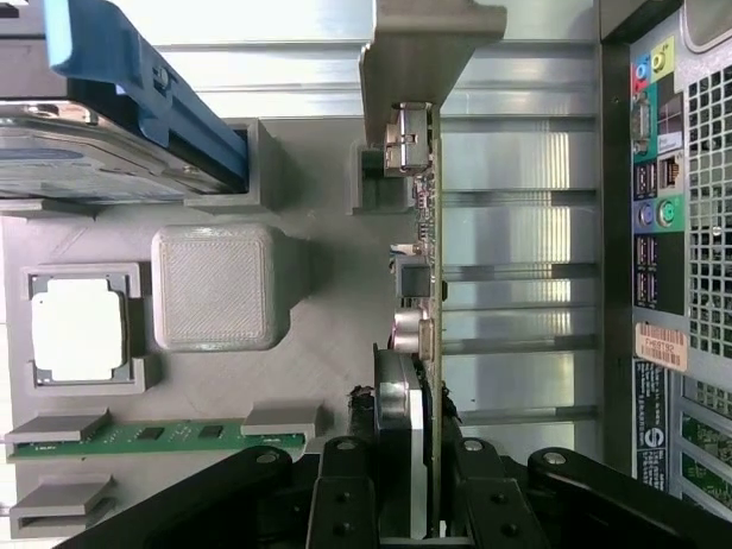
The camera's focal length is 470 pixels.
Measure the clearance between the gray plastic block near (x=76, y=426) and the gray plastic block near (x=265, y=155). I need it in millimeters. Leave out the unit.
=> 115
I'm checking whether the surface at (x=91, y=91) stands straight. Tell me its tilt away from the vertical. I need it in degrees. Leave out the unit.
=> 17
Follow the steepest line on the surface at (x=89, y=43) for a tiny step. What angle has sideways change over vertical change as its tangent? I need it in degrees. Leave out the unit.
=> 13
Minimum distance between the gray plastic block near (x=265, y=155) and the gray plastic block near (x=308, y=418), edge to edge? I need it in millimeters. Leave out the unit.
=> 97
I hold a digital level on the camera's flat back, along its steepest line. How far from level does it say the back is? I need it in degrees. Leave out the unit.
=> 3
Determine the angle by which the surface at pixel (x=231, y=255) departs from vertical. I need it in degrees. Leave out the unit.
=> 87
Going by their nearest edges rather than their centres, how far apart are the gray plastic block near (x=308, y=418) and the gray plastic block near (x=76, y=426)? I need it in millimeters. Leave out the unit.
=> 69
